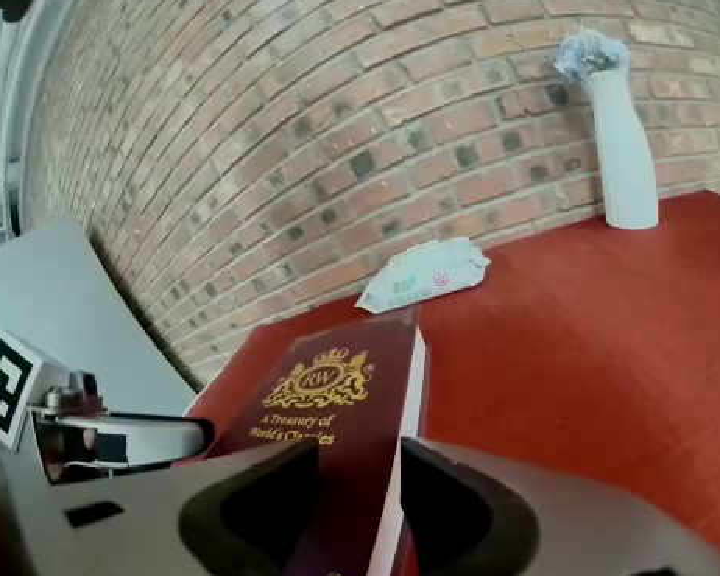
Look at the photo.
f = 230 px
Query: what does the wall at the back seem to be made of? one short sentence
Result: It looks like it's made of bricks with mortar between them.
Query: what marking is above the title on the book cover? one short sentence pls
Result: There's a gold crest with a crown and the letters RW.
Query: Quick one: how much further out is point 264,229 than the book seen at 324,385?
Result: 377mm
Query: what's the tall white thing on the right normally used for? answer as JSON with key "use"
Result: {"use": "holding flowers"}
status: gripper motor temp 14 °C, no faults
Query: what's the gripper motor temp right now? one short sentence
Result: The gripper motor is at 14 °C.
